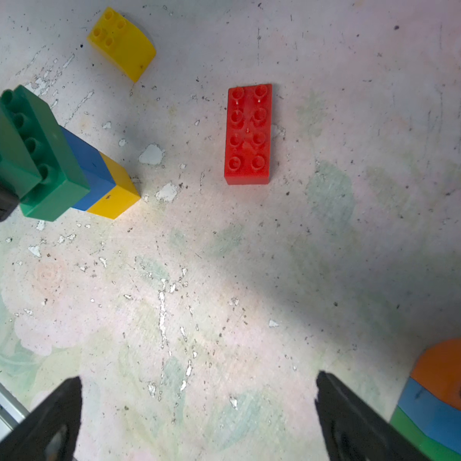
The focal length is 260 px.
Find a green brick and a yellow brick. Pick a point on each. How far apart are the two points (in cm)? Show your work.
Green brick: pixel (62, 188), depth ≈ 13.4 cm
Yellow brick: pixel (116, 37), depth ≈ 22.1 cm
Offset across the image ≈ 13.5 cm
Depth offset = 22.1 − 13.4 = 8.7 cm
Total distance = √(offset across the image² + depth offset²) = √(13.5² + 8.7²) = 16.1 cm
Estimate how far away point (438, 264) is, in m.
0.167
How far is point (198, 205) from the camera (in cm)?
21.3
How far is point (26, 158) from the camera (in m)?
0.113
